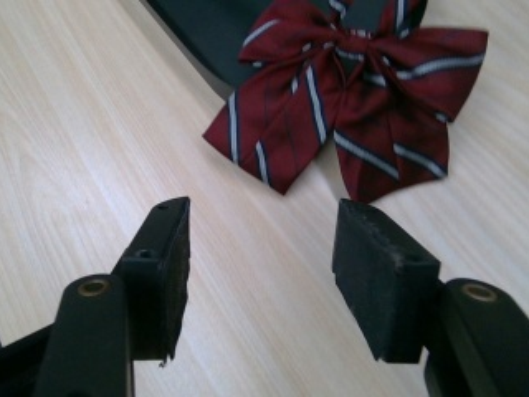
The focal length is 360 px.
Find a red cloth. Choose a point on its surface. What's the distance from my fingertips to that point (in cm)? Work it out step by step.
Where the fingertips would meet: at (256, 219), depth: about 11.2 cm
Red cloth: at (382, 103), depth: about 19.1 cm
Forward = object depth - fingertip depth = 19.1 - 11.2 = 7.9 cm
Right of the fingertips: about 7.4 cm
Down from the fingertips: about -5.7 cm
Distance = sqrt(forward^2 + right^2 + down^2) = sqrt(7.9^2 + 7.4^2 + (-5.7)^2) = 12.2 cm
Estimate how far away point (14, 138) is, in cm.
26.8
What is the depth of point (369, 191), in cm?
20.8
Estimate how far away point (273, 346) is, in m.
0.208
